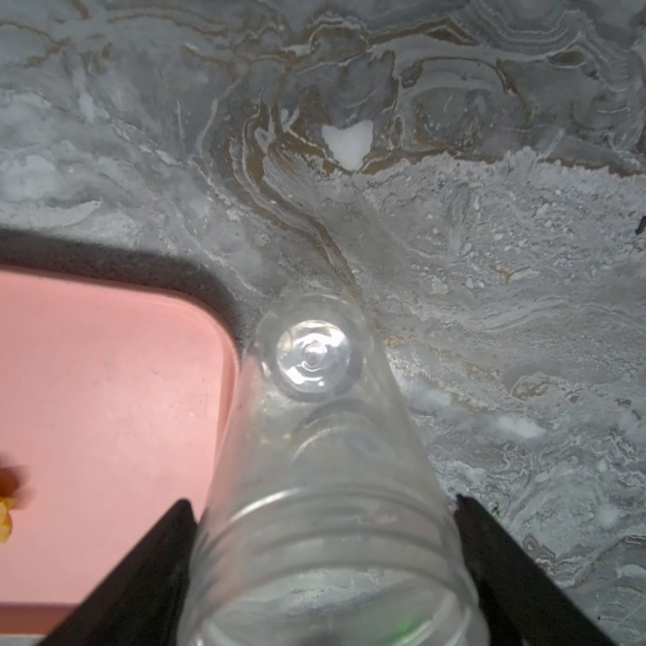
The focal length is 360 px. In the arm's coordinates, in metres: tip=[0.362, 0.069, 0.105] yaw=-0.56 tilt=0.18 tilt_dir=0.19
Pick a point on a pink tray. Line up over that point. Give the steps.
Pink tray: pixel (82, 378)
Going straight down, the gripper lands at: (305, 355)
Offset right in the image ≈ -0.108 m
Offset up in the image ≈ -0.006 m
Image right, in the arm's axes = (cos(yaw), sin(yaw)) = (cos(-0.56), sin(-0.56)) = (0.847, -0.531)
Image up, in the arm's axes = (-sin(yaw), cos(yaw)) = (0.531, 0.847)
Move = offset right × image right + offset up × image up = -0.108 × (0.847, -0.531) + (-0.006) × (0.531, 0.847) = (-0.095, 0.052) m
Target = tip + move = (0.362, 0.069) + (-0.095, 0.052) = (0.267, 0.121) m
Distance to move = √((-0.095)² + 0.052²) = 0.108 m
Lined up to begin with (within 0.02 m)? 0.108 ≥ 0.02, so no
